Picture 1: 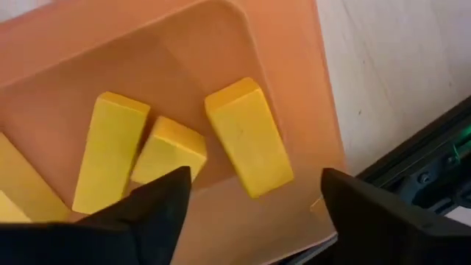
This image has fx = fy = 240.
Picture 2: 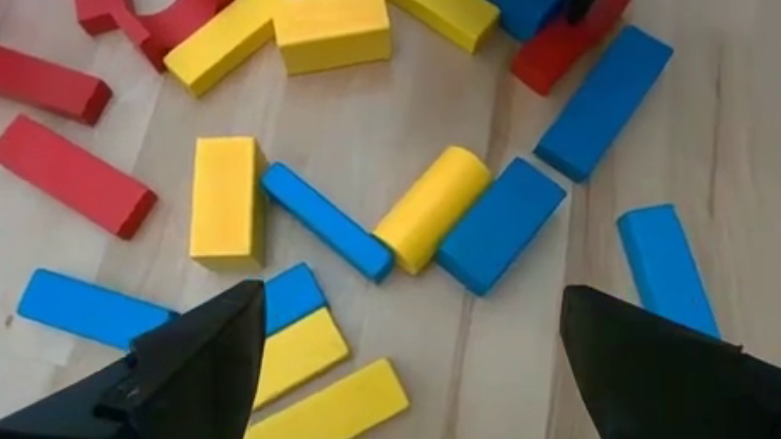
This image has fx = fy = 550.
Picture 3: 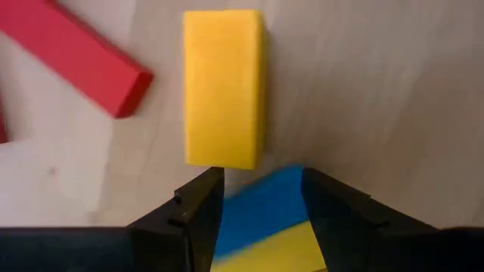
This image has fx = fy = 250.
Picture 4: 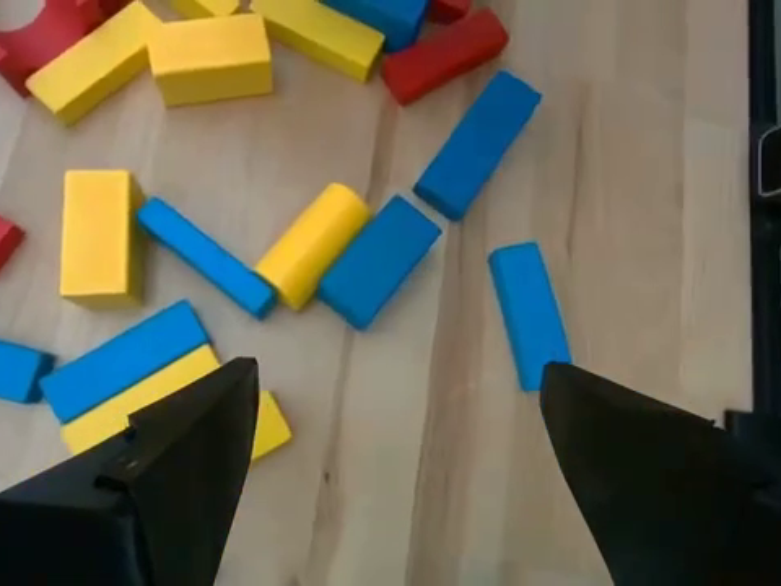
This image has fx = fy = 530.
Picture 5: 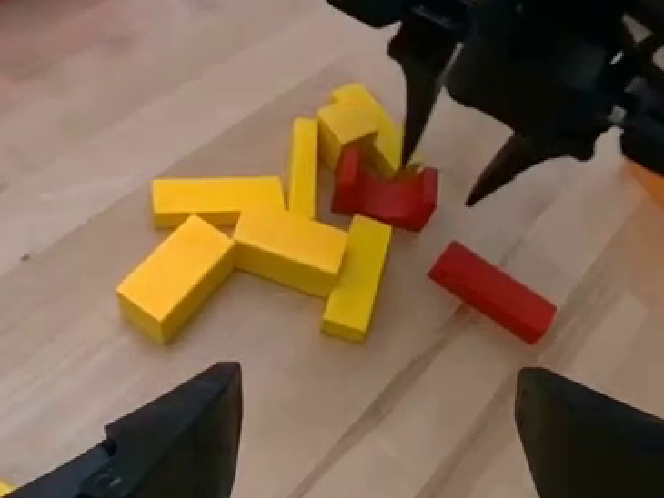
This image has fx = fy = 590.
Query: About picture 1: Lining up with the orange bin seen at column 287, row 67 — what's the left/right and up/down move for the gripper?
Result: Right by 22 millimeters and up by 42 millimeters.
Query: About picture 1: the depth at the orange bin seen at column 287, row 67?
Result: About 151 millimeters.
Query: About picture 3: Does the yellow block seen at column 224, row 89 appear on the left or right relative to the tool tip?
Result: Left.
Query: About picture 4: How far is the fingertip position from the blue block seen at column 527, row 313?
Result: About 183 millimeters.
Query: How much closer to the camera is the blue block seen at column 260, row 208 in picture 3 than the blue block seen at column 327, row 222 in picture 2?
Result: 148 millimeters.
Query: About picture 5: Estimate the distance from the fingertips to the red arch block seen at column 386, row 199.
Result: About 274 millimeters.
